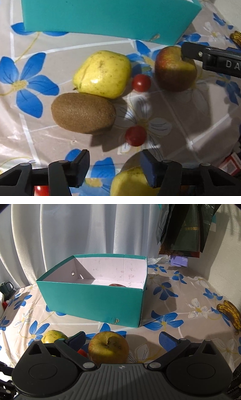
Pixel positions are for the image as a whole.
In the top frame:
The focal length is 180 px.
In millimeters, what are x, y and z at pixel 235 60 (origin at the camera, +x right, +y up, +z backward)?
(102, 35, -130)

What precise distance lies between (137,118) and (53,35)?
186mm

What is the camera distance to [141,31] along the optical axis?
11.49 inches

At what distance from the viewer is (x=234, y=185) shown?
64 millimetres

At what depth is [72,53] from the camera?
0.254m

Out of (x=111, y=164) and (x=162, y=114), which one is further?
(x=162, y=114)

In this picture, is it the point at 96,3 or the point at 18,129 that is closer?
the point at 18,129

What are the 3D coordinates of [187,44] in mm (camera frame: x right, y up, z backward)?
(78, 63, -189)

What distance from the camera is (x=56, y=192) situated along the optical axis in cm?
6.5

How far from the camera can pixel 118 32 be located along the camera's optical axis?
288 mm

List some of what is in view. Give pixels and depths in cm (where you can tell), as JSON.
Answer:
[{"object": "yellow quince-like fruit", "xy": [103, 74], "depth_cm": 19.0}, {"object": "yellow pear", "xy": [132, 186]}, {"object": "kiwi", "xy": [83, 113], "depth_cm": 17.4}]

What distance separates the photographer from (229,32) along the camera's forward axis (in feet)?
1.660

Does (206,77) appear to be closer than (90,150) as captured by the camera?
No

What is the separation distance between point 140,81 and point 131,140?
3.36 inches

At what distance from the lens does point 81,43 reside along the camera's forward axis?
0.269 m

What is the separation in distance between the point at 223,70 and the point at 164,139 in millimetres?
129

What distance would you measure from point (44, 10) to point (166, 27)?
0.669 feet

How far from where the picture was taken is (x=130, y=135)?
20.3 centimetres
